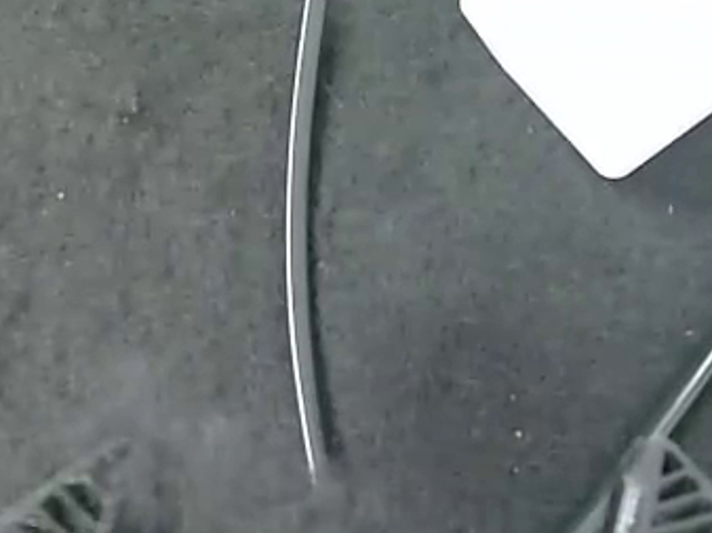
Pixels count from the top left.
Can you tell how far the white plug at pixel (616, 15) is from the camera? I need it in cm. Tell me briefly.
In camera coordinates, the white plug at pixel (616, 15) has a depth of 18.5 cm.
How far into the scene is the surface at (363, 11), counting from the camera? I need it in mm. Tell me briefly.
From the lens, the surface at (363, 11) is about 197 mm away.
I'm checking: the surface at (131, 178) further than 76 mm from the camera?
Yes.
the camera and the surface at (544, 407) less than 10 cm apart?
No.
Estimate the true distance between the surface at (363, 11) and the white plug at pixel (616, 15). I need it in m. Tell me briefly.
Between the surface at (363, 11) and the white plug at pixel (616, 15), the distance is 0.048 m.
